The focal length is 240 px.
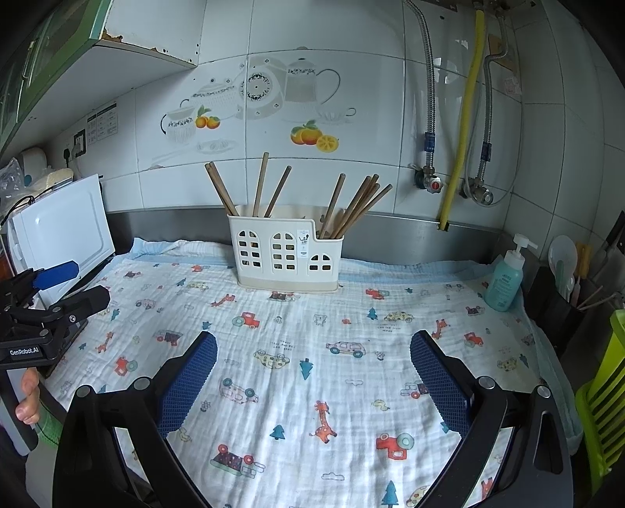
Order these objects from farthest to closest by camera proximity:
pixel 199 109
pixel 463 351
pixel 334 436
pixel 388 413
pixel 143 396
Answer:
pixel 199 109 > pixel 463 351 > pixel 388 413 > pixel 334 436 > pixel 143 396

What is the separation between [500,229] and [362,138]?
1.416ft

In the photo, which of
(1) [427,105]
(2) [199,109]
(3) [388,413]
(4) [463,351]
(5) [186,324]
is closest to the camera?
(3) [388,413]

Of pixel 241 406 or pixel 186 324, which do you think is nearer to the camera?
pixel 241 406

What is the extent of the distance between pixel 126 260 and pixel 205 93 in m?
0.465

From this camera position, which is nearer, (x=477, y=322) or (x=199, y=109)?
(x=477, y=322)

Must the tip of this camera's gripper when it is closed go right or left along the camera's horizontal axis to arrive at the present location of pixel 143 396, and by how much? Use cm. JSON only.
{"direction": "left", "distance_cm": 5.4}

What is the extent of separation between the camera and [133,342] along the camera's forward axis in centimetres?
29.6

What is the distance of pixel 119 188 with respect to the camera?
518mm

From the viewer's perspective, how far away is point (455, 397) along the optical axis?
2.37 inches

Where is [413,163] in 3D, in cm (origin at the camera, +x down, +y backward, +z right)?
(-21.7, -44.8, 21.6)

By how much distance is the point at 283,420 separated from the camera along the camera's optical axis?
22.7 centimetres

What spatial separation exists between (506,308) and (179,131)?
0.827 meters

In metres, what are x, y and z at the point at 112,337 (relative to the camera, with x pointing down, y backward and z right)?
(0.123, -0.293, -0.341)

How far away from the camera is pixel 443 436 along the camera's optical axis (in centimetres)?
19.4

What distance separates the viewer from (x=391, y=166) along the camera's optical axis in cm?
45.7

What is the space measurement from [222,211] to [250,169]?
114 millimetres

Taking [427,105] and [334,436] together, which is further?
[427,105]

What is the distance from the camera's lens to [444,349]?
31.3 cm

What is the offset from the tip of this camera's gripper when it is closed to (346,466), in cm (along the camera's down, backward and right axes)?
(16.6, -5.0, 3.4)

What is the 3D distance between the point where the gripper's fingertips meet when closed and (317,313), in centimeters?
26.5

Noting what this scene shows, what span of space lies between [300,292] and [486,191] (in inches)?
16.87

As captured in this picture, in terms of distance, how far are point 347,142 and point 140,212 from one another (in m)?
0.562

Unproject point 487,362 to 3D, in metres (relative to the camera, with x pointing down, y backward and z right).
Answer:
(0.151, -0.278, 0.274)

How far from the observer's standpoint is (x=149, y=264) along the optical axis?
497 millimetres

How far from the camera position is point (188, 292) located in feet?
1.362

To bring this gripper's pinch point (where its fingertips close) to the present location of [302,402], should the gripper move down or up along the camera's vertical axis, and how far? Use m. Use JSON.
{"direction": "down", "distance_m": 0.123}
